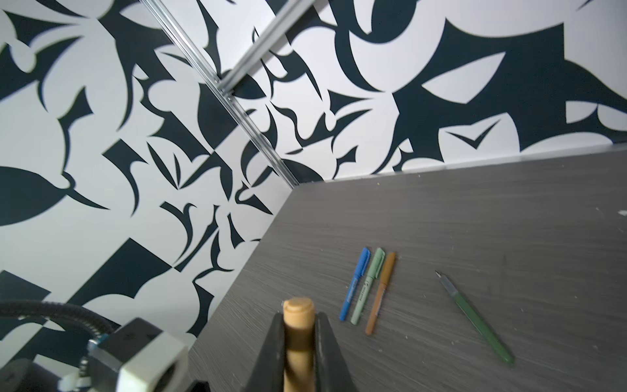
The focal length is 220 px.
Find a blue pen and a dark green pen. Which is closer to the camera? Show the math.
Blue pen: pixel (360, 270), depth ~ 42.1 cm
Dark green pen: pixel (471, 313), depth ~ 28.2 cm
Comparison: 28.2 < 42.1
Closer to the camera: dark green pen
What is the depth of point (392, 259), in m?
0.40
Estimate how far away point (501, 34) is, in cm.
32.1
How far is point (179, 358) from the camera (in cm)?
14.3
